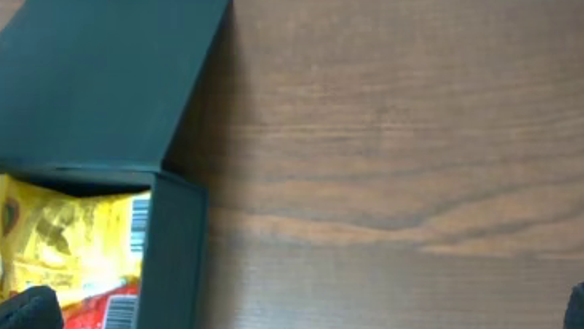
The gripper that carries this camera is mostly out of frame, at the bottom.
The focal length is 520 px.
Q: Tell me how far into the scene the lid sits, measured from the camera.
A: 36.9cm, roughly.
Q: how far left or right do the fingers have to go to be in line with the lid
A: I'd say 17.2cm to the left.
